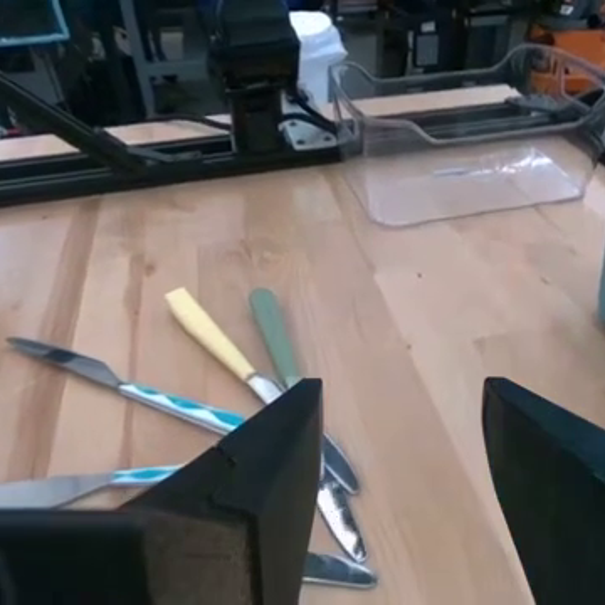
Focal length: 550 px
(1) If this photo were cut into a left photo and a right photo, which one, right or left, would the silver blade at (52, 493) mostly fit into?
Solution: left
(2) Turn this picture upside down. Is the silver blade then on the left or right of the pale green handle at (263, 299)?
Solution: right
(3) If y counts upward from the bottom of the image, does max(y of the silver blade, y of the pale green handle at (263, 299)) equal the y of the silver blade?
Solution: no
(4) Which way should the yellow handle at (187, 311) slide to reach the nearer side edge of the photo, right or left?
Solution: left
